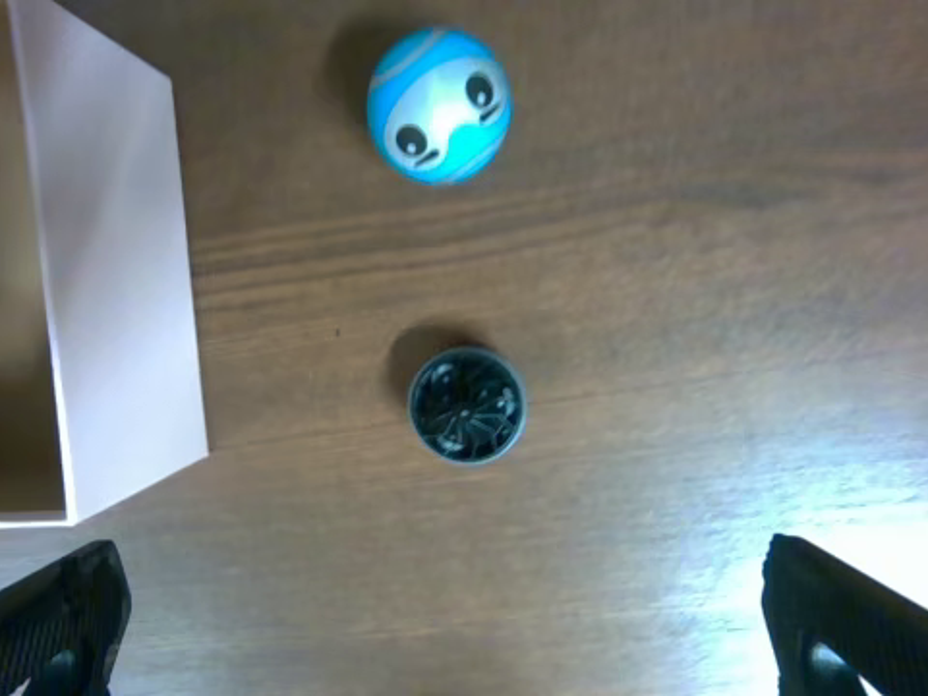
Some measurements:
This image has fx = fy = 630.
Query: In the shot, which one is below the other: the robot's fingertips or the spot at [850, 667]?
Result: the spot at [850, 667]
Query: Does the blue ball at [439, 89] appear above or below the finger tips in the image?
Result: above
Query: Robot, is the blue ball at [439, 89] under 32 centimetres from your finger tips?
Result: yes
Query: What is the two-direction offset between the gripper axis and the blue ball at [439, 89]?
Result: 0.3 centimetres to the right, 6.1 centimetres up
